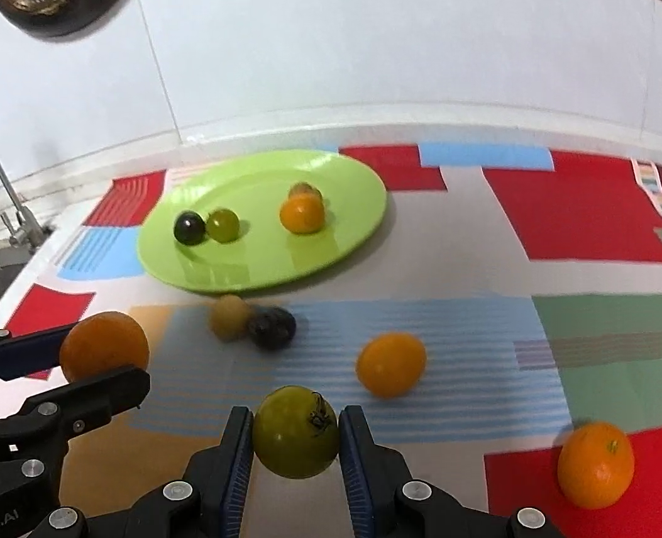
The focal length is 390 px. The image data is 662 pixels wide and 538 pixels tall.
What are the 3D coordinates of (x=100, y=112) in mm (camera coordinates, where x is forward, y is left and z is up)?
(394, 279, 205)

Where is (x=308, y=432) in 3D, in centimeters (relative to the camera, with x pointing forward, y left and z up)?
(10.0, 0.6, -4.5)

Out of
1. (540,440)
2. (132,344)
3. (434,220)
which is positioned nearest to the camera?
(132,344)

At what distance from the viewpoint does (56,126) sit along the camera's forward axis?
40.1 centimetres

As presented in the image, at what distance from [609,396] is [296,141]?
0.371 meters

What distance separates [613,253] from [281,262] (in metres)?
0.277

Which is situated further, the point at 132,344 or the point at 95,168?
the point at 95,168

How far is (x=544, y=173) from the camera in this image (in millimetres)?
360

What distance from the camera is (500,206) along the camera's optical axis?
1.069 ft

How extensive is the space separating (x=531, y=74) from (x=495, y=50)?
0.162 ft

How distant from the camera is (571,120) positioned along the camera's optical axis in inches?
14.40

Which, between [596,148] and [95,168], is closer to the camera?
[596,148]

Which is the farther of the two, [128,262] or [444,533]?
[128,262]

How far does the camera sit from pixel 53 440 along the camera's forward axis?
3.27 inches

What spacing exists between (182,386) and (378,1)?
37.7 centimetres

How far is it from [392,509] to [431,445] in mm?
114

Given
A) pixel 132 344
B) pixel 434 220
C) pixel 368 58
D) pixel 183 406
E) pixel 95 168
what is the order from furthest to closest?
pixel 95 168
pixel 368 58
pixel 434 220
pixel 183 406
pixel 132 344

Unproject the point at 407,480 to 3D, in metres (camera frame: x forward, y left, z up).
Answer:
(0.078, -0.018, -0.048)

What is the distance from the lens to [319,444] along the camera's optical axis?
10.0 centimetres

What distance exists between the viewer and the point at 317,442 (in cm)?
10.0

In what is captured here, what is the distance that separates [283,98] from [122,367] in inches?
13.67

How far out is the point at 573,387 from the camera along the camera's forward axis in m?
0.182

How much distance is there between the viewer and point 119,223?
14.76 inches
